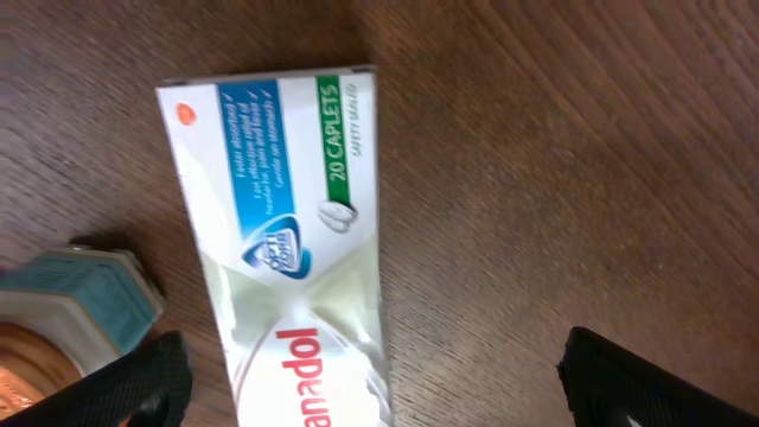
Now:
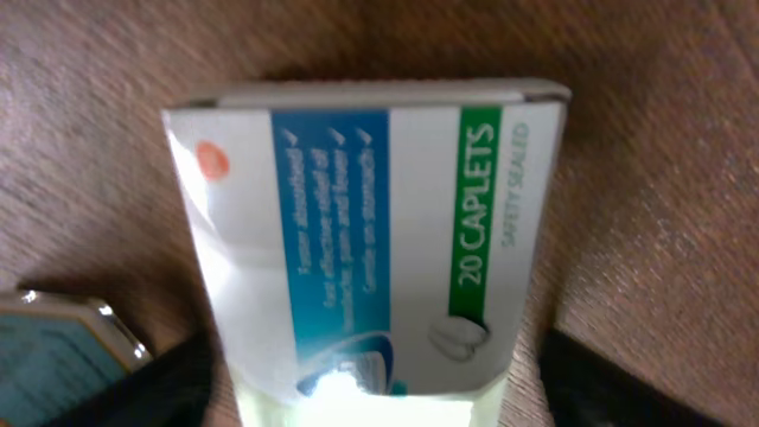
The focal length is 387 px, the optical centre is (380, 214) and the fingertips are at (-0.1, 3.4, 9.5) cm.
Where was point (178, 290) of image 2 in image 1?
[179, 242]
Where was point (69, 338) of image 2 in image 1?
[113, 269]
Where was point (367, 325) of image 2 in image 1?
[281, 209]
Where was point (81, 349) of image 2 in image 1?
[119, 275]
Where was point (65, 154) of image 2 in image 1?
[87, 136]
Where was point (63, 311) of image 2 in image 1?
[105, 255]
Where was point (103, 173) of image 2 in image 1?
[115, 149]
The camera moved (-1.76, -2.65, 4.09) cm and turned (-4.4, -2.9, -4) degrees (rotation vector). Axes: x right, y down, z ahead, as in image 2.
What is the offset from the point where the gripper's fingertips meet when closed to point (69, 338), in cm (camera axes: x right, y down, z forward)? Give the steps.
Same point in image 1: (113, 269)
Lens distortion: small
Without the rotation = (113, 269) rotated by (4.4, 2.9, 4) degrees = (140, 220)
Shift in y = 220 - 338 = -118 px
Pixels from centre = 220 - 214 = 6 px
Depth = (focal length * move down - pixels from centre * move ahead) / shift = (387 * (-2.65) - 6 * 4.09) / (-118) = (-1025.55 - 24.54) / (-118) = -1050.09 / (-118) = 8.9 cm
Right of the camera: about -7.3 cm
Down from the camera: about 2.9 cm
Offset = (right, down, depth) - fingertips = (-7.3, 2.9, 8.9) - (-0.1, 3.4, 9.5) = (-7.2, -0.5, -0.6) cm
Would closing now pinch that exact spot? no
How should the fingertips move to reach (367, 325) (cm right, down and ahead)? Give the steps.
Same point in image 1: (281, 209)
Lens distortion: small
Without the rotation = (281, 209) rotated by (4.4, 2.9, 4) degrees = (303, 173)
Shift in y = 173 - 325 = -152 px
Pixels from centre = 173 - 214 = -41 px
Depth = (focal length * move down - pixels from centre * move ahead) / shift = (387 * (-2.65) - (-41) * 4.09) / (-152) = (-1025.55 - (-167.69)) / (-152) = -857.86 / (-152) = 5.6 cm
Right of the camera = (x - centre x) * depth / focal length = (367 - 380) * 5.6 / 387 = -0.2 cm
Down from the camera = (y - centre y) * depth / focal length = (325 - 214) * 5.6 / 387 = 1.6 cm
Offset = (right, down, depth) - fingertips = (-0.2, 1.6, 5.6) - (-0.1, 3.4, 9.5) = (-0.1, -1.8, -3.9) cm
Would closing now pinch that exact spot? no
